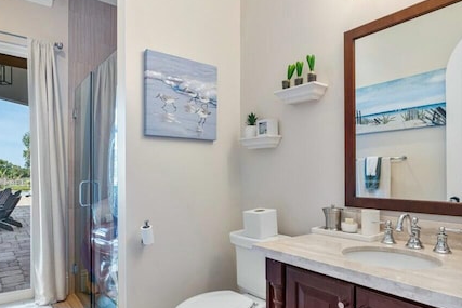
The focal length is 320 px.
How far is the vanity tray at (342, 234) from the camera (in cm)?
154.8
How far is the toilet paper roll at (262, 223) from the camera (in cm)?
189.3
